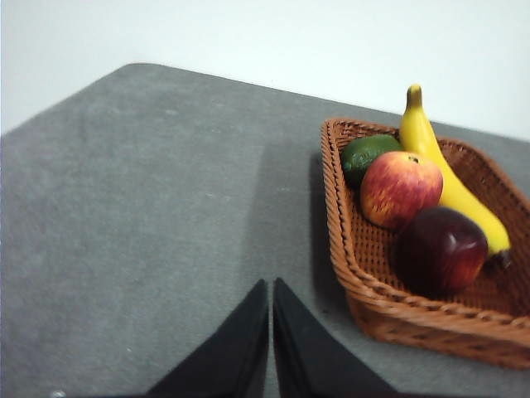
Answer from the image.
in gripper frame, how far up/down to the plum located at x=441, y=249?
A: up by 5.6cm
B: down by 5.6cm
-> B
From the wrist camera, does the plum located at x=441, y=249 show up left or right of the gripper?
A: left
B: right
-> B
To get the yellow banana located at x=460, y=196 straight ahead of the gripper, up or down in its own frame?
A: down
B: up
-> A
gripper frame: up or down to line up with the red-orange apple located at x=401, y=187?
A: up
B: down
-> B
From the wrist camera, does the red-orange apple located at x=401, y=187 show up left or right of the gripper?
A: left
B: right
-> B
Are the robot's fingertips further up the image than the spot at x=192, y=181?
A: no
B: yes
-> A
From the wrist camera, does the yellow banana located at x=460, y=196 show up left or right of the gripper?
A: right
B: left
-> A
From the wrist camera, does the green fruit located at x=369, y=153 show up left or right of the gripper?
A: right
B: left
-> A
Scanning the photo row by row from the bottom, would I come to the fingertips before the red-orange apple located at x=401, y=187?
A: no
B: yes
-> B
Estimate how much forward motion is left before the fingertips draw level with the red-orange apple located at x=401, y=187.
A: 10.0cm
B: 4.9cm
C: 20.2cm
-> C
